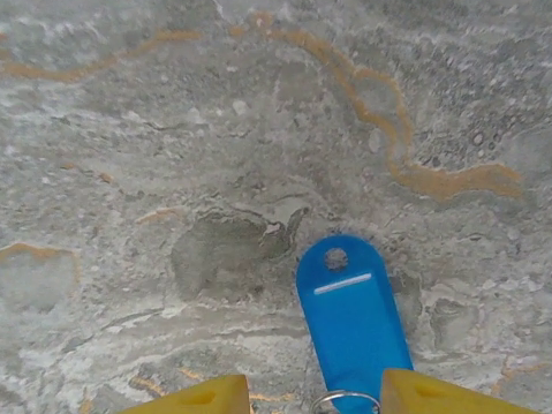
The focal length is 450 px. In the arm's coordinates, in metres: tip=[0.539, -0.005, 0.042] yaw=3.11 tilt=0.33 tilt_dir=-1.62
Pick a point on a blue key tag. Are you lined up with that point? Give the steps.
Blue key tag: pixel (352, 321)
Going straight down, the gripper lands at: (314, 354)
Error right in the image ≈ 0.010 m
Error up in the image ≈ 0.008 m
Image right, in the arm's axes = (cos(yaw), sin(yaw)) = (cos(3.11), sin(3.11)) = (-1.000, 0.032)
Image up, in the arm's axes = (-sin(yaw), cos(yaw)) = (-0.032, -1.000)
Move = error right × image right + error up × image up = 0.010 × (-1.000, 0.032) + 0.008 × (-0.032, -1.000) = (-0.010, -0.008) m
New position = tip + move = (0.539, -0.005) + (-0.010, -0.008) = (0.529, -0.013) m
Length of the move = √((-0.010)² + (-0.008)²) = 0.013 m
Lined up (within 0.02 m)? 0.013 < 0.02, so yes
